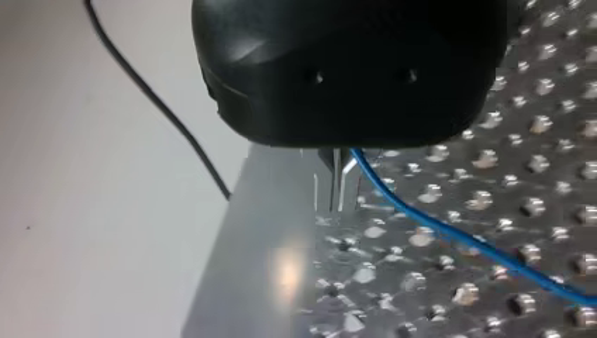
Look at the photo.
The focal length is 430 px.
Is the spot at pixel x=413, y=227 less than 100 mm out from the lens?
no
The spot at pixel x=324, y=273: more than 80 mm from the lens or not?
yes
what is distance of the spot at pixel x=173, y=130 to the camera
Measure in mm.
244 mm
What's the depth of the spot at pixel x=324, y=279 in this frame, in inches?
7.3 in
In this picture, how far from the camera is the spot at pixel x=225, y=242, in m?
0.205 m
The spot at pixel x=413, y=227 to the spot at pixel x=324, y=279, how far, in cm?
4.4 cm
